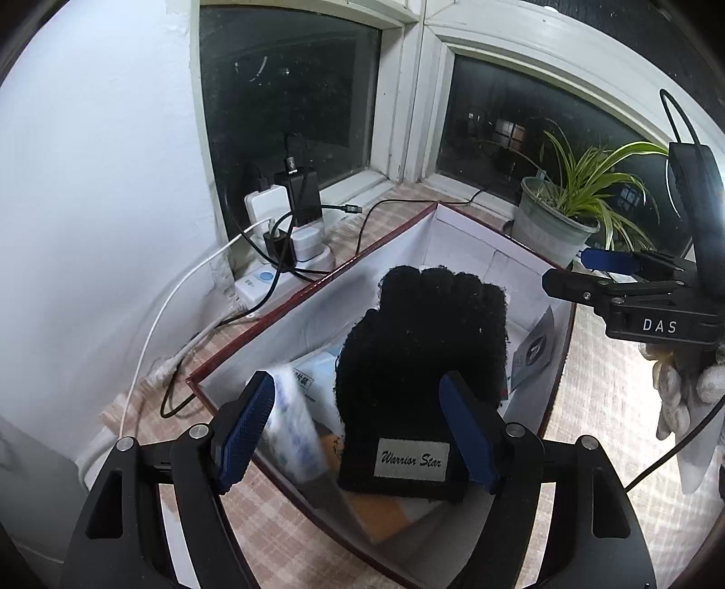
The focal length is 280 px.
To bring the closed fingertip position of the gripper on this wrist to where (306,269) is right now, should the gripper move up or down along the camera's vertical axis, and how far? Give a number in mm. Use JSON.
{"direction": "up", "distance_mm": 70}

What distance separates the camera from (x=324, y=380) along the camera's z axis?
202mm

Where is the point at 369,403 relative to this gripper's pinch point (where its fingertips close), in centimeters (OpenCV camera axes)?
(0.8, 2.6, 2.9)

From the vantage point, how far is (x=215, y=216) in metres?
0.234

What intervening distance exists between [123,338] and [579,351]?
1.712ft

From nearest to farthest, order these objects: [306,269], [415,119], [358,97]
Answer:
[306,269] → [358,97] → [415,119]

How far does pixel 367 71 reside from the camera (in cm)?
36.7

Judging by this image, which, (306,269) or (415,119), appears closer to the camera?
(306,269)

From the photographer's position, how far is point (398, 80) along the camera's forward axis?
15.15 inches

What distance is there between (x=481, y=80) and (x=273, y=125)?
40.5 centimetres

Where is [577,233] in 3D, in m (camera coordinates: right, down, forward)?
(0.319, -0.099, 0.301)

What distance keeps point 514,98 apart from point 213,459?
2.014 feet

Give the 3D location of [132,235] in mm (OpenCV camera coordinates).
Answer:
(-175, -51, 160)

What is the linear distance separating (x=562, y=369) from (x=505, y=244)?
15.9 centimetres

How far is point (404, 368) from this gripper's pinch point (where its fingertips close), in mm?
48

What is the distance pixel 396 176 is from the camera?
21.10 inches

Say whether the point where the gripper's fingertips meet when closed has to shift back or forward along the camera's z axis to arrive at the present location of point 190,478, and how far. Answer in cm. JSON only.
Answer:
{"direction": "back", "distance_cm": 7.9}

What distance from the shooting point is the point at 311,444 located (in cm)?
15.5

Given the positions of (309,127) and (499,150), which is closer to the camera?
(309,127)

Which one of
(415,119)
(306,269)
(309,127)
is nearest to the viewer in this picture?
(306,269)

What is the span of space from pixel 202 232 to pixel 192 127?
3.90 inches

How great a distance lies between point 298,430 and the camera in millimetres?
154

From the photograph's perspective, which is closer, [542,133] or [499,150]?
[542,133]

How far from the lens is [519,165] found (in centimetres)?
43.7

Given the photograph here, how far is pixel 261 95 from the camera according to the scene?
0.248 metres

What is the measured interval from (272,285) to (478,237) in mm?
227

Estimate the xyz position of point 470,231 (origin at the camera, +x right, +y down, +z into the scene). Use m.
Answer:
(0.127, -0.078, 0.288)
